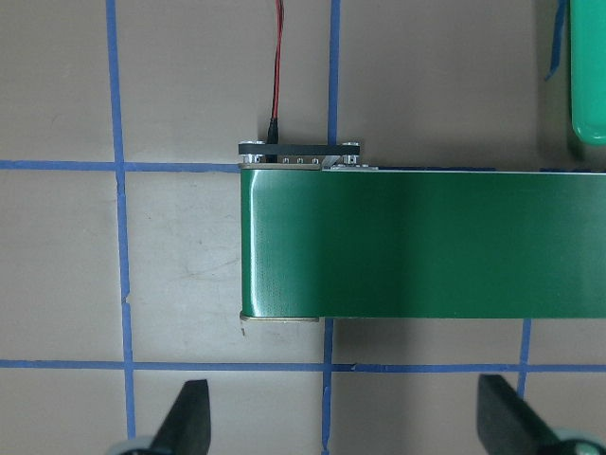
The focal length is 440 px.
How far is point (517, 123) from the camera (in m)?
0.493
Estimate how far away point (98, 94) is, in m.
0.481
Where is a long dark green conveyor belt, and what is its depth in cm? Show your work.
Pixel: (342, 244)
Edge pixels: (423, 171), (423, 316)
Apparent span = 316 - 171 = 145 px
Real span: about 14.6 cm
Depth = focal length * real span / apparent span = 440 * 14.6 / 145 = 44.3 cm
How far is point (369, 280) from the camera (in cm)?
44.3
